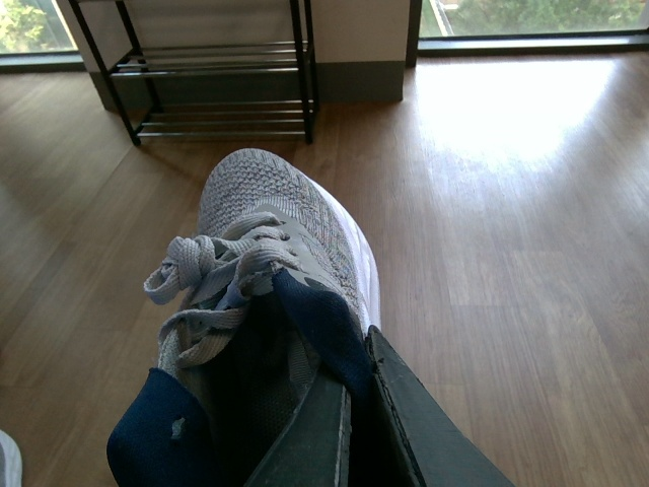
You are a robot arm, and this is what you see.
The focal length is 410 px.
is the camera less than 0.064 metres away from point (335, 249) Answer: no
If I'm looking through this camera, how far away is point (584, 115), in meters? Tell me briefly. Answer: From the lens, point (584, 115) is about 1.151 metres away.
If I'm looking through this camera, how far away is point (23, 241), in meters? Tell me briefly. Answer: Looking through the camera, point (23, 241) is about 0.888 metres away.
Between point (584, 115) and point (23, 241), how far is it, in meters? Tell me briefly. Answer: A string stretched from point (23, 241) to point (584, 115) would measure 1.487 metres.
